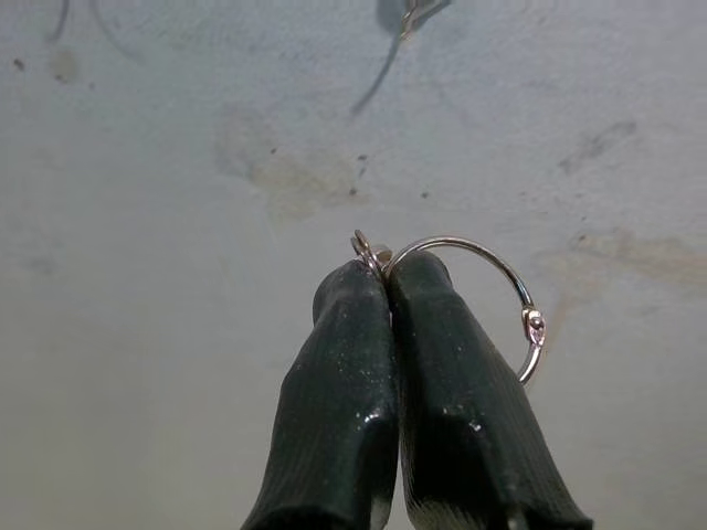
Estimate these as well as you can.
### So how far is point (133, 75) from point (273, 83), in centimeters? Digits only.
10.9

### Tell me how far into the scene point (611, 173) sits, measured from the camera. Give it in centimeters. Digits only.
29.3

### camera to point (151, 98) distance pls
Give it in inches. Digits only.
13.2

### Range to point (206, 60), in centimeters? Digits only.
31.3

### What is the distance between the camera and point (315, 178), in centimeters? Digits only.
33.4

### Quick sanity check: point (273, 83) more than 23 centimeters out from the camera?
yes

